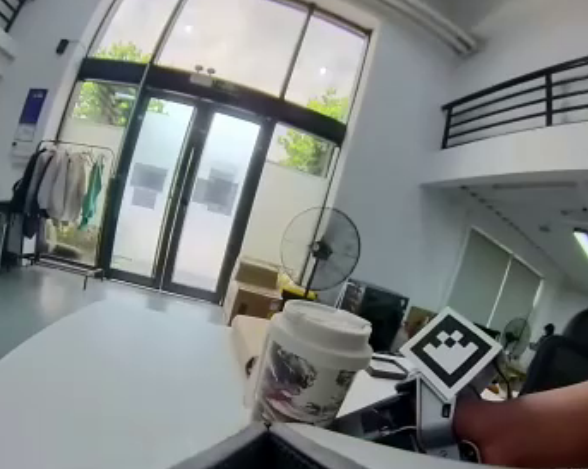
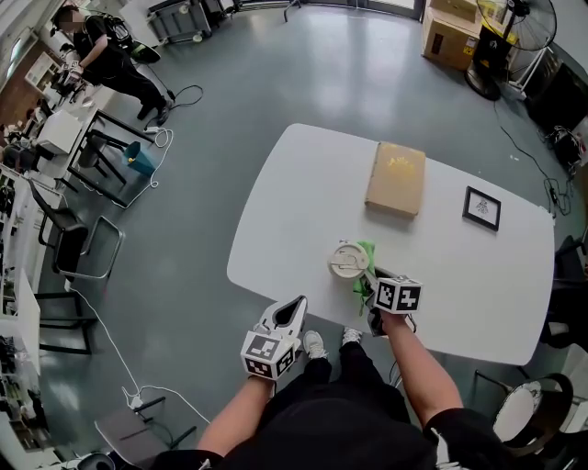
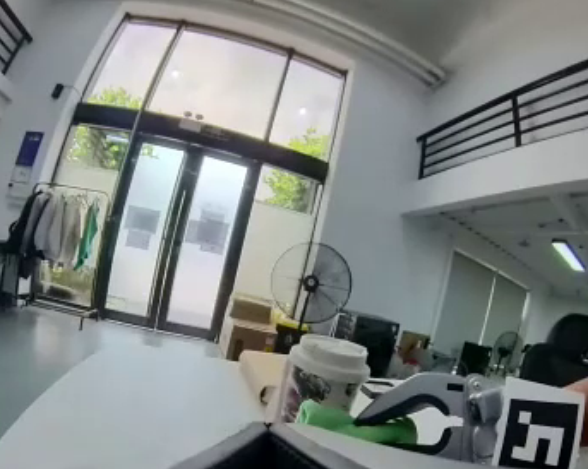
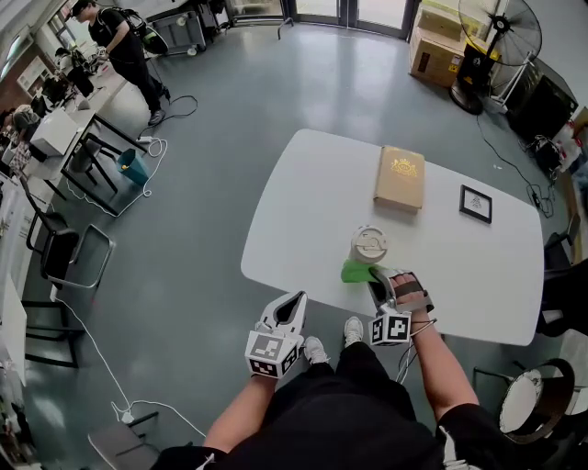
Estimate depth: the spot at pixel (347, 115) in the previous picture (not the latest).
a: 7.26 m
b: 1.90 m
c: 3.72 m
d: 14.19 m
c: 3.72 m

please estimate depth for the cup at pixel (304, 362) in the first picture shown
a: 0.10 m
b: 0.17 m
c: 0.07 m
b: 0.17 m

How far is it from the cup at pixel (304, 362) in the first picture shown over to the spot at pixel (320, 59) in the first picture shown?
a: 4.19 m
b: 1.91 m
a: 4.19 m

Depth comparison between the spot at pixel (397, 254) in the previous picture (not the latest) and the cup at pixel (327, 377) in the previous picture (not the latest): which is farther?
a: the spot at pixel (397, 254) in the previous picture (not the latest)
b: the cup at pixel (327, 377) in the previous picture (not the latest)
a: the spot at pixel (397, 254) in the previous picture (not the latest)

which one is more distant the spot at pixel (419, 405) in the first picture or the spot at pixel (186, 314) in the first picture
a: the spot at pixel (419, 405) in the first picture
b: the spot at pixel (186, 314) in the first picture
b: the spot at pixel (186, 314) in the first picture

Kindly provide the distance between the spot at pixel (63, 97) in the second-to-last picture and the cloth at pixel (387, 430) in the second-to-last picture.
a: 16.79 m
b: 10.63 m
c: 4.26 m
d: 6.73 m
c: 4.26 m

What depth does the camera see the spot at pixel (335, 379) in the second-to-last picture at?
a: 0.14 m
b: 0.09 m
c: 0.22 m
c: 0.22 m

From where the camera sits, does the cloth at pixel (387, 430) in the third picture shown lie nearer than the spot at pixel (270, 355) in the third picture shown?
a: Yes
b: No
a: Yes

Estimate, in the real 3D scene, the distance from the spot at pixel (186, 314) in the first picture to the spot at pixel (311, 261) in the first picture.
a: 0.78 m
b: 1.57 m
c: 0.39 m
b: 1.57 m

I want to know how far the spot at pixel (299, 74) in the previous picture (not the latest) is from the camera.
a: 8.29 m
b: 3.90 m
b: 3.90 m

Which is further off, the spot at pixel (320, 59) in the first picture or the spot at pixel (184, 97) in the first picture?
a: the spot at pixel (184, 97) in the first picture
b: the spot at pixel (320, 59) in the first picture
b: the spot at pixel (320, 59) in the first picture

